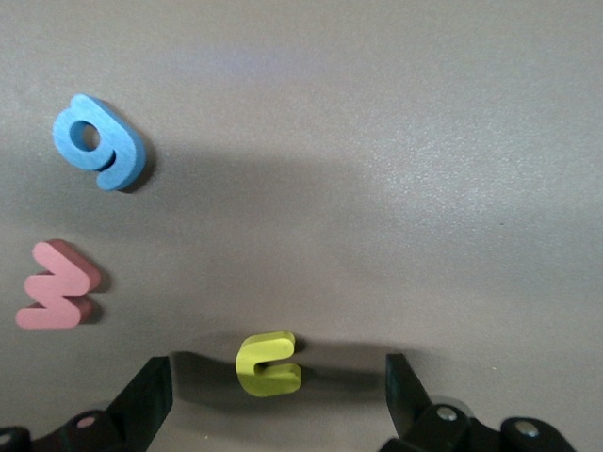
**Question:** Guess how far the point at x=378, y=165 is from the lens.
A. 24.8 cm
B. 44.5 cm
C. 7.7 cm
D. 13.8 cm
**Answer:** D

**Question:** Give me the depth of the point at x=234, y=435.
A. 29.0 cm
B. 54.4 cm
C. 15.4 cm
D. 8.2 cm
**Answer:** C

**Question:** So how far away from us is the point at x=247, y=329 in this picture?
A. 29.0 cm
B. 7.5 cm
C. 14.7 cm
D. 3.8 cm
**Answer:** C

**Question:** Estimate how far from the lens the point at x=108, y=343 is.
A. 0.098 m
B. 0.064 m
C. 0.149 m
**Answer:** C

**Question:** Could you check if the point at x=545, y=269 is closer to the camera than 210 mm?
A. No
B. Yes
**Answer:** B

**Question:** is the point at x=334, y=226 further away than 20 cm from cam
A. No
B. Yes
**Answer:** A

